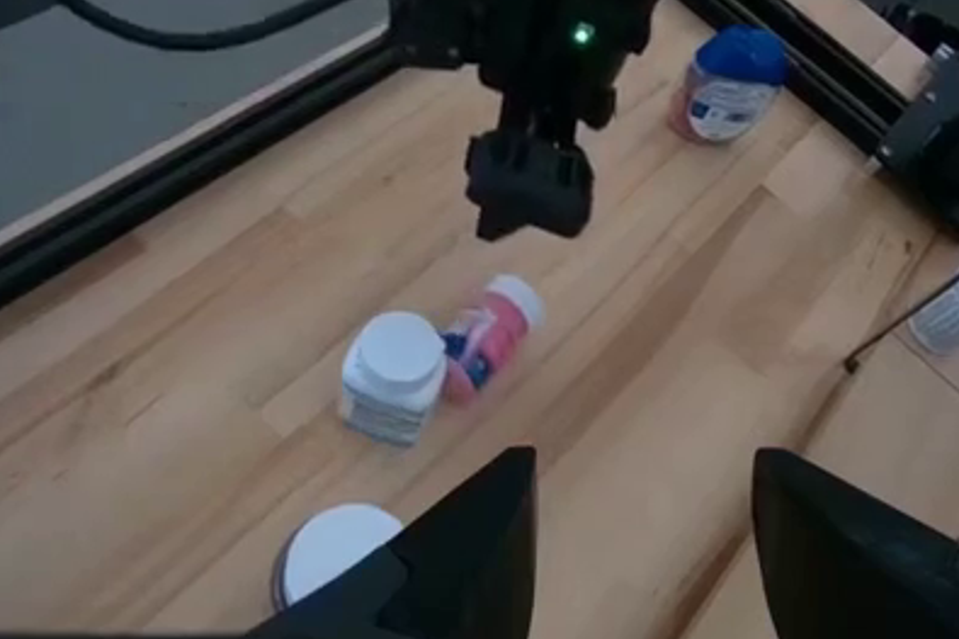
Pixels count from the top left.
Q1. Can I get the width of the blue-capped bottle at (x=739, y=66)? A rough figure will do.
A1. About 7 cm.

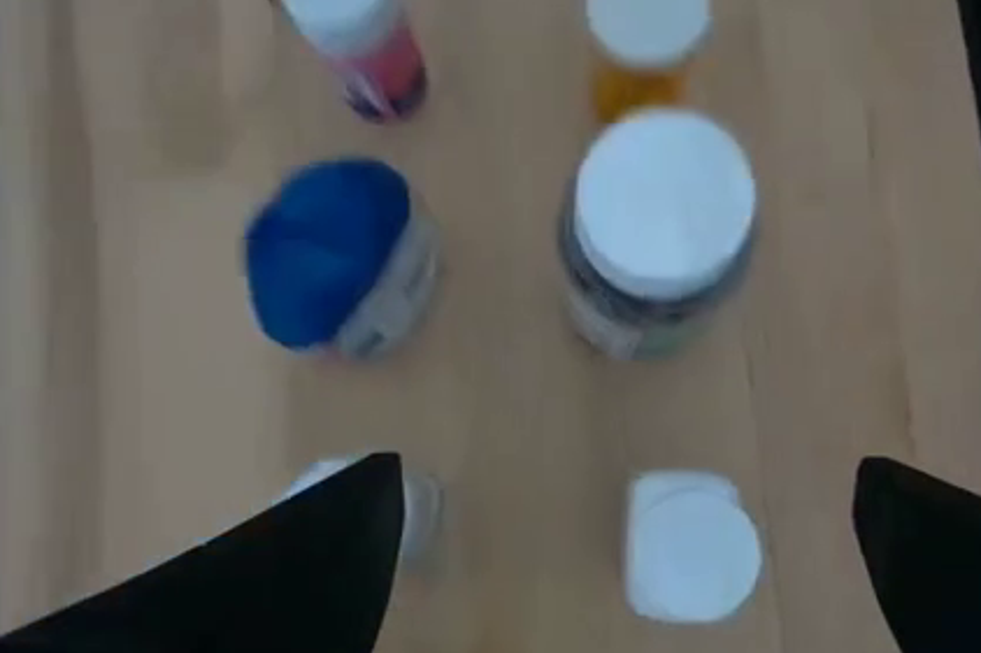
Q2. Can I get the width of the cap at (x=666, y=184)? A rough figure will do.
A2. About 5 cm.

